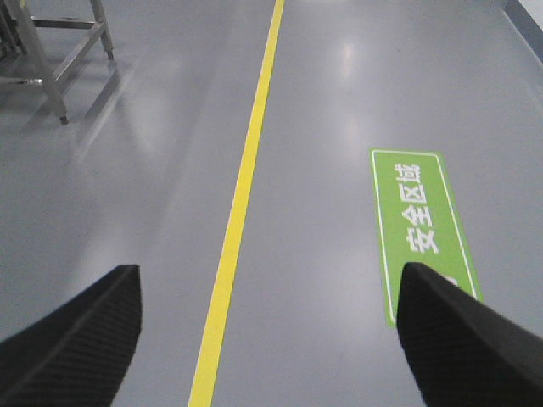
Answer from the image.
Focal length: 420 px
What's the distance from my viewpoint to the point at (342,102)?
Answer: 2.00 metres.
What is the direct line distance between the point at (354,376) and the point at (398,197)?
Answer: 0.70 metres.
Tell me if the point at (162,345) is farther away than the point at (404,25). Reply YES or NO.
Answer: NO.
distance camera the point at (398,197)
Answer: 1.57 metres.
Looking at this photo, what's the depth of the point at (349,181)?
Answer: 1.62 metres.
What is the Euclidean distance between the point at (342,102) and the point at (162,345)?
Answer: 1.36 metres.
